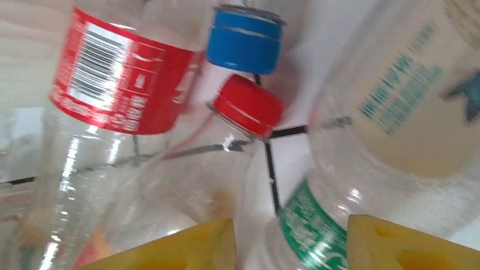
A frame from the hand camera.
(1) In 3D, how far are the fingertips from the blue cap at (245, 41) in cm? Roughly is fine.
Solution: It's 7 cm.
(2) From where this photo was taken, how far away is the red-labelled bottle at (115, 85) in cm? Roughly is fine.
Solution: 15 cm from the camera.
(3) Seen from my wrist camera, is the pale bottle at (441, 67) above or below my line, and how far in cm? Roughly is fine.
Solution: 4 cm up.
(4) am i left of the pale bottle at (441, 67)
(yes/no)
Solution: Yes
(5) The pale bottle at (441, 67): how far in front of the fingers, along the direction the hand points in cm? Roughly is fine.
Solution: Something like 1 cm.
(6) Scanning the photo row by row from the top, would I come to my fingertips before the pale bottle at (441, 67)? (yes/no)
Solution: No.
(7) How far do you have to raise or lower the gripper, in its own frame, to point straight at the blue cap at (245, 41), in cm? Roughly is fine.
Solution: The TCP, moving up or down in the end effector's frame to center on the blue cap at (245, 41), needs to go 3 cm up.
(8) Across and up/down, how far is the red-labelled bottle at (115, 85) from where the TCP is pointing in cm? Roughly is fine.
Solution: That's 8 cm to the left and 1 cm up.
